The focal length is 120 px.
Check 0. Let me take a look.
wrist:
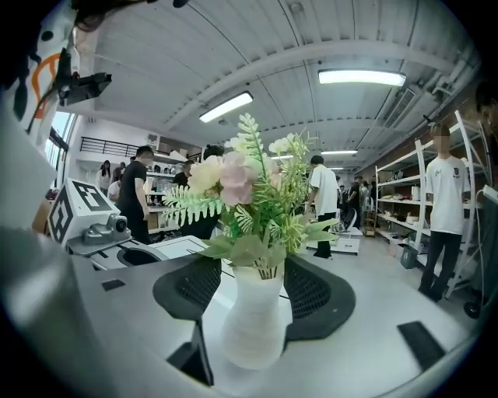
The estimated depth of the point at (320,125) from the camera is 8.2 ft.
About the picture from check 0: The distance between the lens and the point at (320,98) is 5.5 ft.
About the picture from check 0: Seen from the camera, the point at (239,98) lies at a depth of 5.0 ft.
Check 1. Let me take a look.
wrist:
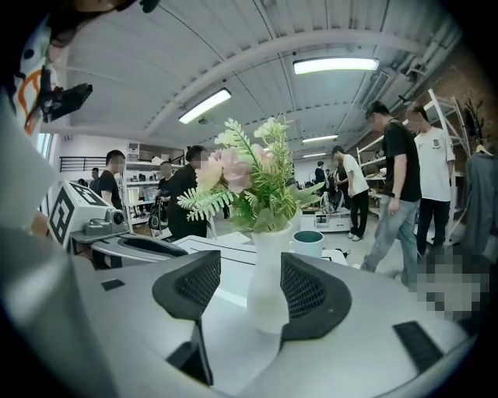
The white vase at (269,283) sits 0.5 ft from the camera.
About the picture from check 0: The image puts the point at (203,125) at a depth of 9.3 ft.
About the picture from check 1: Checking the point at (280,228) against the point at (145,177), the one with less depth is the point at (280,228).
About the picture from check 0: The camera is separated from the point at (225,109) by 5.9 ft.
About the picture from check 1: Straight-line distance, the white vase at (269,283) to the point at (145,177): 11.5 ft.
